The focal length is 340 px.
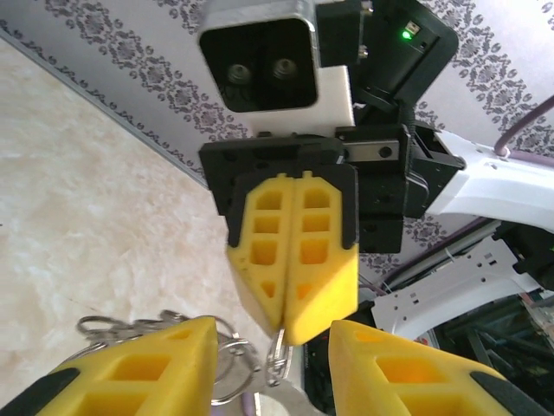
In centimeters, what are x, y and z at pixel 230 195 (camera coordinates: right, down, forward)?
(-2.1, -0.8, 18.0)

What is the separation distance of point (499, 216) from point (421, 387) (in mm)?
301

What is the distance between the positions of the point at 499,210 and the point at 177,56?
1.756 feet

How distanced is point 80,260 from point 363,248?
337 mm

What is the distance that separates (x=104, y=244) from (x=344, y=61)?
383 millimetres

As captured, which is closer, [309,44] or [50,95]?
[309,44]

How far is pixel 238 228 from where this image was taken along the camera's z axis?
136 mm

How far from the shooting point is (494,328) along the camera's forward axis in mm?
3237

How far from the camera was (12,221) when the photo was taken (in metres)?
0.358

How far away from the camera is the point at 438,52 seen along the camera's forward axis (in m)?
0.208

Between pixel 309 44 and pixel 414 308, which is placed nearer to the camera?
pixel 309 44

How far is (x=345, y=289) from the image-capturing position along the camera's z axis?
12.5cm

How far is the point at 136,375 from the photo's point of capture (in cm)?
7.2

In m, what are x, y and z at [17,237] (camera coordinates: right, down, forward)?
(-0.265, 0.027, 0.352)

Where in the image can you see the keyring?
[248,348]

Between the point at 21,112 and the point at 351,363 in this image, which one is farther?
the point at 21,112

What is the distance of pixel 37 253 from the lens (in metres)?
0.357

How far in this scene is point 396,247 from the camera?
184mm
